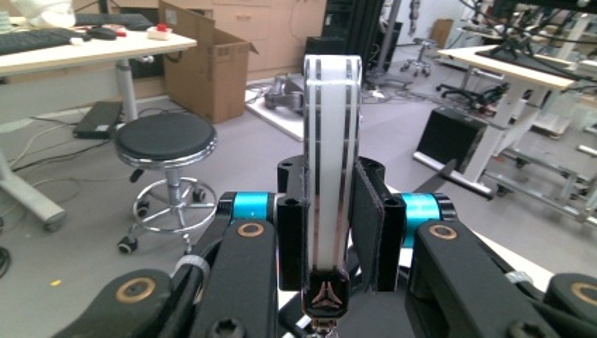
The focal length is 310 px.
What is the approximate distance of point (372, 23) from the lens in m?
2.527

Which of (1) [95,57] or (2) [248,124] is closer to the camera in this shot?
(1) [95,57]

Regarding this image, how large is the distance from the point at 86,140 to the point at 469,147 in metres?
2.212

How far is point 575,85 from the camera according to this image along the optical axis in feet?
4.854

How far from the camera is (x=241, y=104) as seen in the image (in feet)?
7.150

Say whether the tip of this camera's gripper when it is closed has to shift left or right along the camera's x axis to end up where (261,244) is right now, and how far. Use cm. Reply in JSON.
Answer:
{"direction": "left", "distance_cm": 1.8}

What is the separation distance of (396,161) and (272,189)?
2.975 feet

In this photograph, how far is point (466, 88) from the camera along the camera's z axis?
3.463 metres

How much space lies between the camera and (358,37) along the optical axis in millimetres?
2604

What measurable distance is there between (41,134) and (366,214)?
84.62 inches

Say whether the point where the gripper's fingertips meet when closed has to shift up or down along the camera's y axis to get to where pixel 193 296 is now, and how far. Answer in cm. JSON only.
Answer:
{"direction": "down", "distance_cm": 1.7}

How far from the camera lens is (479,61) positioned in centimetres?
160.6

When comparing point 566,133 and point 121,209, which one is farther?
point 566,133

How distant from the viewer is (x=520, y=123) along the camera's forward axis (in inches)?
73.93

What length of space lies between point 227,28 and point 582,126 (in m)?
3.643

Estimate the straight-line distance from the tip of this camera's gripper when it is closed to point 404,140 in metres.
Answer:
2.312

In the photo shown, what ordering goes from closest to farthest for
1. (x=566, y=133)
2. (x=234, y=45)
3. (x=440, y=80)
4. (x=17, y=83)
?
(x=17, y=83) → (x=234, y=45) → (x=566, y=133) → (x=440, y=80)

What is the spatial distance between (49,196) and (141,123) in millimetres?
656

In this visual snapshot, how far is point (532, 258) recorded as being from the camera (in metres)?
1.402

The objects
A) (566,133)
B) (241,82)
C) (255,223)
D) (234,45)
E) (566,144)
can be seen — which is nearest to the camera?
(255,223)

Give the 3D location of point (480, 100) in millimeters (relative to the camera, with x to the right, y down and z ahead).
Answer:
(1888, -708, 3149)

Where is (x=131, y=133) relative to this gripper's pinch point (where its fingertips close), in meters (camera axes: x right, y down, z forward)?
(-0.542, -0.122, 0.856)

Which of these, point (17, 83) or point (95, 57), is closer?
point (95, 57)

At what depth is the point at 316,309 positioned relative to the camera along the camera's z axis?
101 millimetres

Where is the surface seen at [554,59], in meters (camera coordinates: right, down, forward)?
(1.458, -0.623, 1.732)

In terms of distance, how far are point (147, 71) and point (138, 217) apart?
1.485m

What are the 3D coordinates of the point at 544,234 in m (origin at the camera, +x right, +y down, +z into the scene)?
(1.267, 0.338, 1.563)
